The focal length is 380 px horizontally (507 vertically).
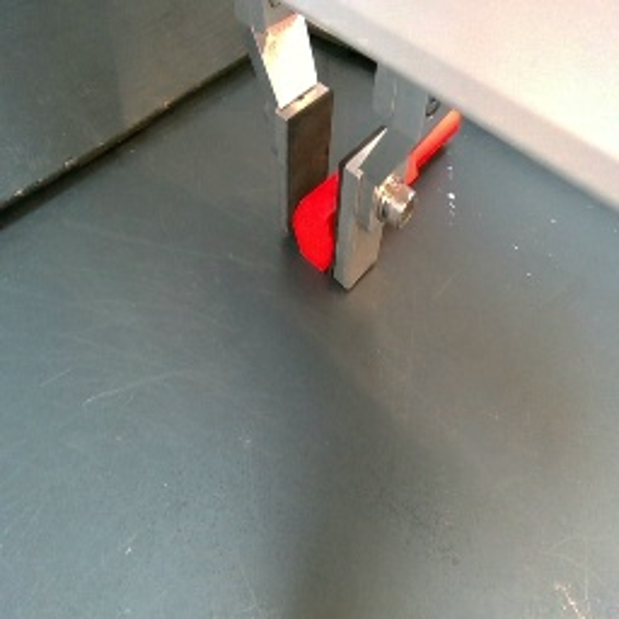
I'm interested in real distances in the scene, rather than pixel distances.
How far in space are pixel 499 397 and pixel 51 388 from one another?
143 mm

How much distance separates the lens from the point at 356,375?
0.406 feet

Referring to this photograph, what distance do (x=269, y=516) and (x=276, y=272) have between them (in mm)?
70

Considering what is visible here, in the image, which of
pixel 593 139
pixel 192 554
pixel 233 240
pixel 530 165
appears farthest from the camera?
pixel 530 165

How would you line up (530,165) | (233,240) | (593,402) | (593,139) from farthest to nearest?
(530,165) → (233,240) → (593,402) → (593,139)

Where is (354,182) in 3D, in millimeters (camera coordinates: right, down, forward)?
(17, -31, 120)

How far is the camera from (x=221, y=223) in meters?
0.161

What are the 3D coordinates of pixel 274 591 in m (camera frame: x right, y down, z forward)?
(-0.007, 0.051, 0.092)

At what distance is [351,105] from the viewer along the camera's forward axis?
213 mm

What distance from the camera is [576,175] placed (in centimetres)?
5.9

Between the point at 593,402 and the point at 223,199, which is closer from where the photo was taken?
the point at 593,402

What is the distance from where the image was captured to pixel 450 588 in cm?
9.3

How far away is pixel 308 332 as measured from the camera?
0.133m

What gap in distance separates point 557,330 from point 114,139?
199 millimetres

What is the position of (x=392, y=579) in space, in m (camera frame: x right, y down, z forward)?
(0.023, 0.050, 0.094)

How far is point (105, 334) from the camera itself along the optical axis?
0.130 metres

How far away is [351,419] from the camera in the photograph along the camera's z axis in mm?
116

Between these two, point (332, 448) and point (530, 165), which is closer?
point (332, 448)

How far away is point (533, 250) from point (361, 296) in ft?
0.252

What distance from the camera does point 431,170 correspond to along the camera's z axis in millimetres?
183

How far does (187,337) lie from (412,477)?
80 mm

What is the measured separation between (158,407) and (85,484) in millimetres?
24

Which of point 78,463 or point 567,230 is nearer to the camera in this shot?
point 78,463
